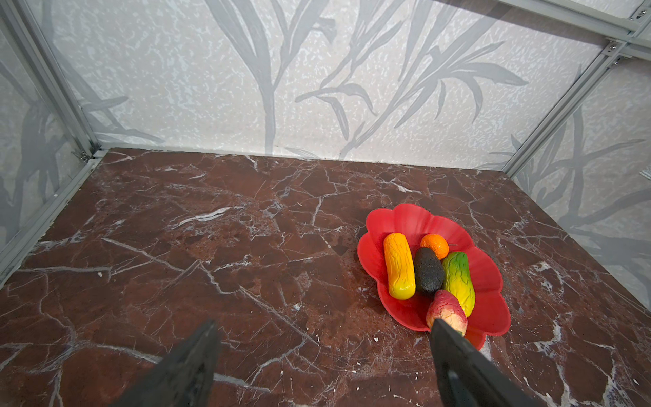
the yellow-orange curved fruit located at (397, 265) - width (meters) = 0.044
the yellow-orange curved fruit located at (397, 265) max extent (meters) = 0.111
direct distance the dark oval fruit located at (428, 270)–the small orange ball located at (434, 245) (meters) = 0.066
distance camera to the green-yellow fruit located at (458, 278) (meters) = 0.375
